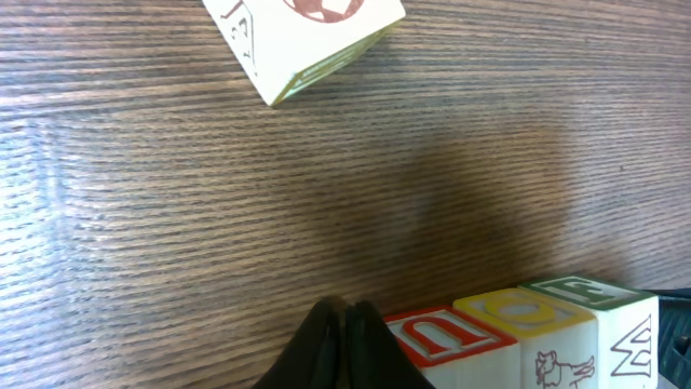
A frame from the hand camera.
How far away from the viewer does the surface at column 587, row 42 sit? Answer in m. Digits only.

0.145

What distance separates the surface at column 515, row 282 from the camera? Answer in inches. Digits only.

5.1

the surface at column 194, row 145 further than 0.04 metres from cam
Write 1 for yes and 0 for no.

1

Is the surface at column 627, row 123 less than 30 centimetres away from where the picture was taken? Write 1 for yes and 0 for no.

1

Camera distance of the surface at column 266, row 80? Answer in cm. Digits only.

8.2

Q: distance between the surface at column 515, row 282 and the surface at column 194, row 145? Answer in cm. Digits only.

11.7

